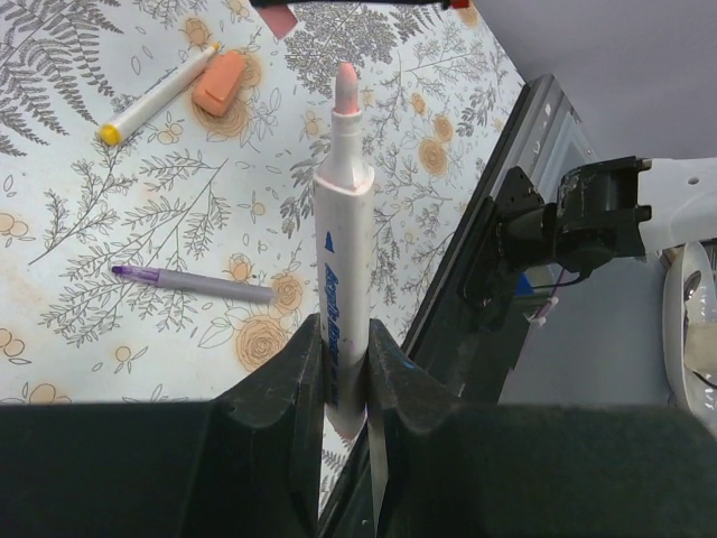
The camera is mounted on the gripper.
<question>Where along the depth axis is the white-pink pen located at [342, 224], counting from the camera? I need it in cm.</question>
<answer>8.7 centimeters</answer>
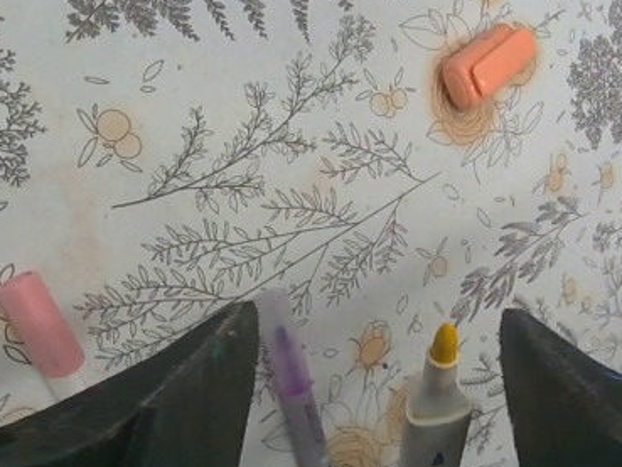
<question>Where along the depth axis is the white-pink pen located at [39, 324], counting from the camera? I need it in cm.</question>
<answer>19.7 centimeters</answer>
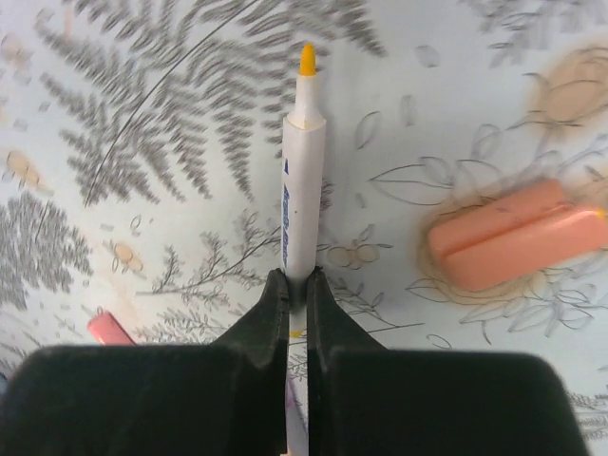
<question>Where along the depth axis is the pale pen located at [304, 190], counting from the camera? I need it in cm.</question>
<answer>12.1 centimeters</answer>
